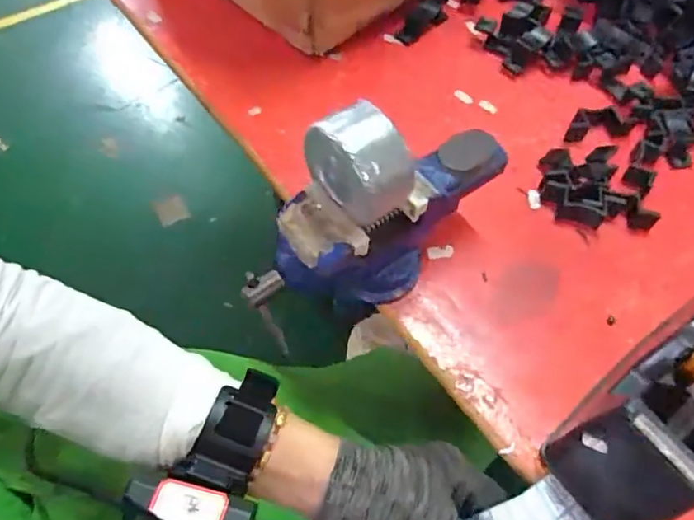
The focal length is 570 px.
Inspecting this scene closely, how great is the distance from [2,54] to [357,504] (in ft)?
5.705

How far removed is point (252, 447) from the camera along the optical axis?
328 mm

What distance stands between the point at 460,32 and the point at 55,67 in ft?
4.641

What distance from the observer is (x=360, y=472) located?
323 millimetres

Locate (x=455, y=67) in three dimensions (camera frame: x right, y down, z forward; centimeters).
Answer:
(10.8, -19.1, 56.1)

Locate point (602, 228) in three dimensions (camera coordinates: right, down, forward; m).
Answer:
(0.209, -0.026, 0.456)

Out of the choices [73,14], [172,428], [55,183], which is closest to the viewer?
[172,428]

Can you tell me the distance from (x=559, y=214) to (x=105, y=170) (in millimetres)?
1343

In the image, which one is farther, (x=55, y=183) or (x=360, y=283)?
(x=55, y=183)

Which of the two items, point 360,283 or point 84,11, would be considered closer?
point 360,283

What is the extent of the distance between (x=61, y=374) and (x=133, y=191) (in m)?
1.257

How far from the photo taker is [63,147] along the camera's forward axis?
60.96 inches

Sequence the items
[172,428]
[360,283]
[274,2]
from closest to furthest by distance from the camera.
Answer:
[172,428] < [360,283] < [274,2]

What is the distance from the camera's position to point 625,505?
0.313 metres

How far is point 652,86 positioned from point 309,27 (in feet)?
1.082

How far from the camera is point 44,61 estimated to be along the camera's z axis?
1.620 m

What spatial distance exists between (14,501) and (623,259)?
466mm

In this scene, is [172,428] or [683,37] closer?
[172,428]

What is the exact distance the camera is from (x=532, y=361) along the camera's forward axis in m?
0.422

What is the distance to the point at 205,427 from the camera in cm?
32.8

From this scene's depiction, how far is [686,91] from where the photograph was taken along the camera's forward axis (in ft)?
1.694

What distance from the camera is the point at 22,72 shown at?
160.7 cm

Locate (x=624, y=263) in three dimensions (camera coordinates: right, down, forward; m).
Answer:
(0.224, 0.003, 0.451)
